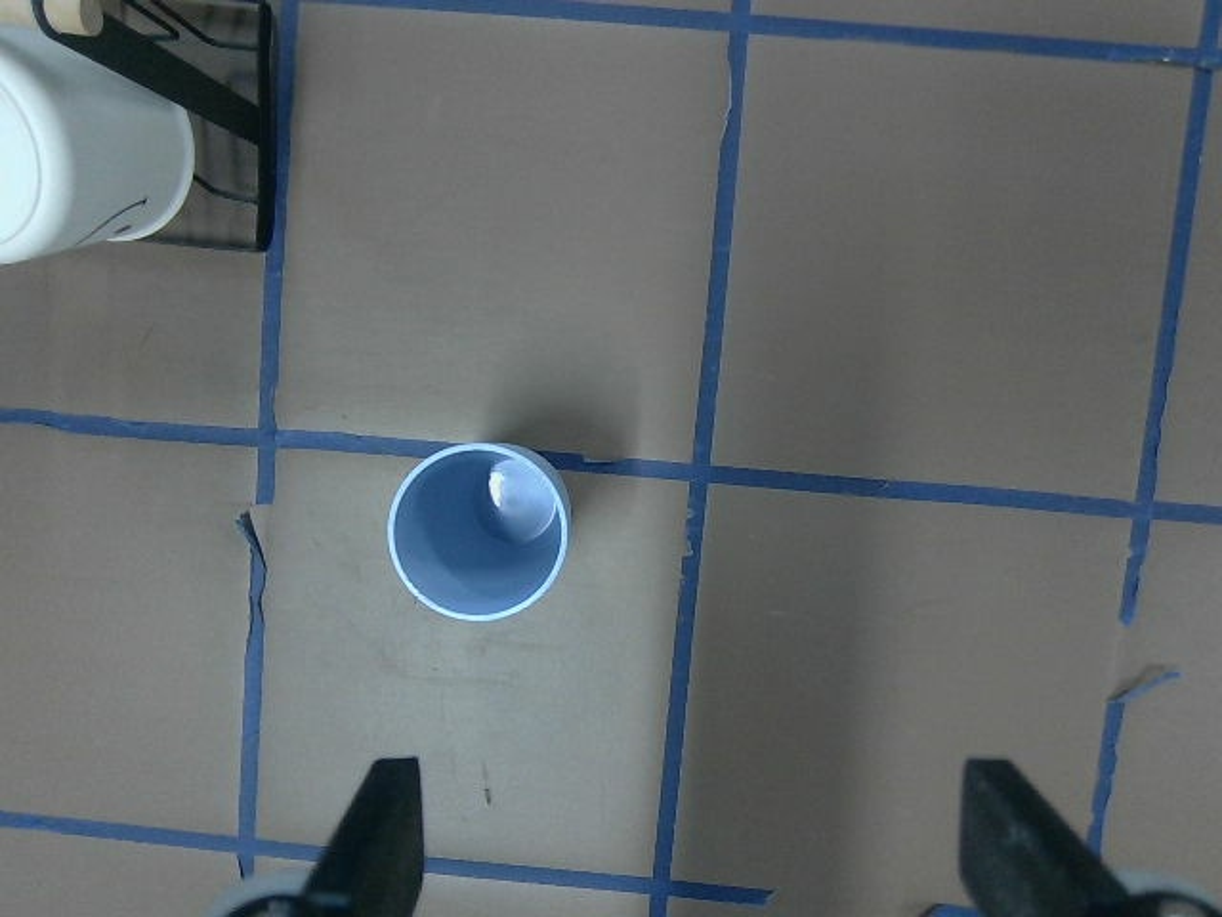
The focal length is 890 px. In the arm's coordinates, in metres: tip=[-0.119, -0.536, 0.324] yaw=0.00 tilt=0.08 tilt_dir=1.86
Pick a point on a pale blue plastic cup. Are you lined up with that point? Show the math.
Pale blue plastic cup: pixel (478, 526)
Spot straight below the gripper: (657, 544)
Gap right in the image: about -0.097 m
Gap up in the image: about 0.012 m
Image right, in the arm's axes = (cos(yaw), sin(yaw)) = (cos(0.00), sin(0.00)) = (1.000, 0.000)
Image up, in the arm's axes = (-sin(yaw), cos(yaw)) = (0.000, 1.000)
Move = gap right * image right + gap up * image up = -0.097 * (1.000, 0.000) + 0.012 * (0.000, 1.000) = (-0.097, 0.012) m
Target = tip + move = (-0.119, -0.536) + (-0.097, 0.012) = (-0.216, -0.524) m
Distance to move = sqrt((-0.097)^2 + 0.012^2) = 0.098 m
Lined up (within 0.02 m)? 0.098 >= 0.02, so no
